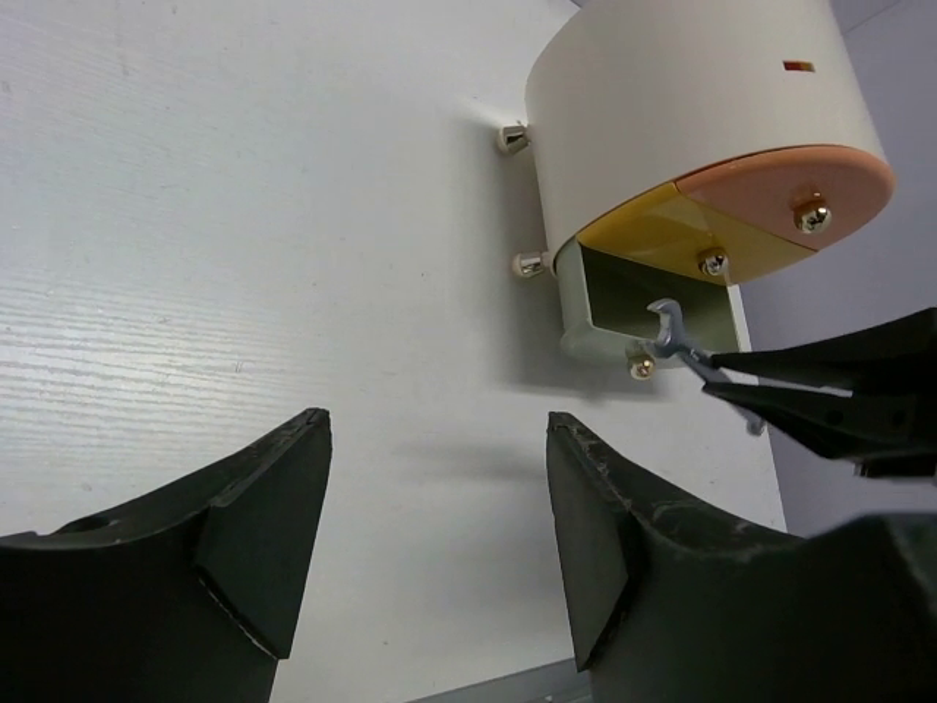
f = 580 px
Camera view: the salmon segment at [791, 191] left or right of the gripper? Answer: Right.
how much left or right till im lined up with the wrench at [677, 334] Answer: 12.1 cm to the right.
